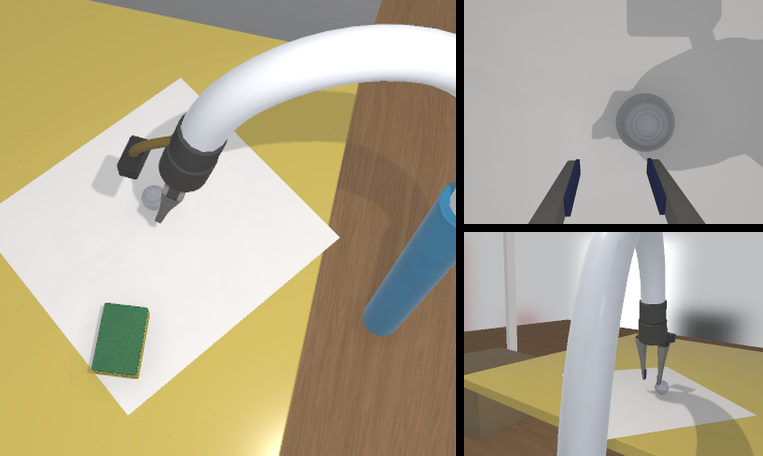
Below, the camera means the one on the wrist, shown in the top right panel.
1. Could you figure out which of the ball seen at (x=645, y=122) and the surface at (x=475, y=170) is farther away?
A) the surface at (x=475, y=170) B) the ball seen at (x=645, y=122)
A) the surface at (x=475, y=170)
2. Which sits in front relative to the camera, the surface at (x=759, y=84) or the surface at (x=618, y=121)?
A) the surface at (x=759, y=84) B) the surface at (x=618, y=121)
B) the surface at (x=618, y=121)
3. What's the camera's distance to the surface at (x=710, y=106)?
A) 6 inches B) 3 inches C) 2 inches D) 1 inch
A) 6 inches
4. Distance of the surface at (x=481, y=162) from the lens?
A) 11 inches B) 6 inches
B) 6 inches
5. Distance from camera to the surface at (x=603, y=126): does it exceed 3 inches?
A) Yes B) No
A) Yes
